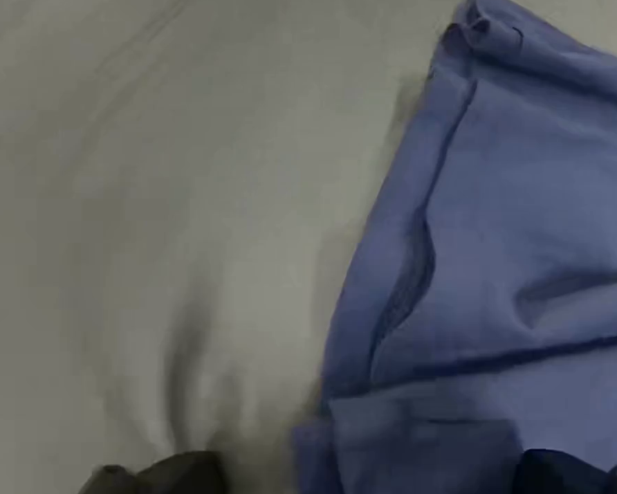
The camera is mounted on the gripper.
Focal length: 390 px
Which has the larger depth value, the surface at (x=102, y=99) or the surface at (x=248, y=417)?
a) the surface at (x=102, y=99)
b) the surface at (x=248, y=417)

a) the surface at (x=102, y=99)

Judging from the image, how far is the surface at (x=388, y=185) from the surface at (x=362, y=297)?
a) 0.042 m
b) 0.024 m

a) 0.042 m

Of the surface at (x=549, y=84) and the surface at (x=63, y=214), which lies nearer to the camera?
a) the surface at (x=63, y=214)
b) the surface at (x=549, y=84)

a) the surface at (x=63, y=214)

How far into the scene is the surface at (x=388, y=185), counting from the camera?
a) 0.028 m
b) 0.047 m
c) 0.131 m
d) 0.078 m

c) 0.131 m

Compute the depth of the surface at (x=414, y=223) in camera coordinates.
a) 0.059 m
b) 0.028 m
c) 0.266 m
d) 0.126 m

d) 0.126 m

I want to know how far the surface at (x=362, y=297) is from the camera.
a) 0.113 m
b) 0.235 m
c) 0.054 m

a) 0.113 m

